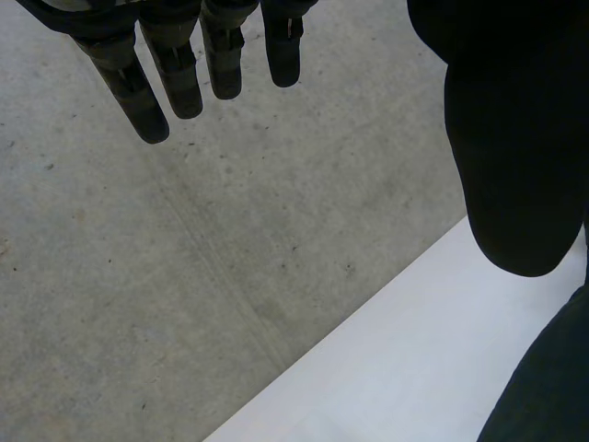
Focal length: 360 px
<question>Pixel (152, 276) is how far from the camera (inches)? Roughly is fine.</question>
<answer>23 in</answer>
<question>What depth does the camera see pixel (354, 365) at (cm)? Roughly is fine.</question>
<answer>50 cm</answer>
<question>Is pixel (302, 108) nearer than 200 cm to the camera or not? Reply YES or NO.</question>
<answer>YES</answer>
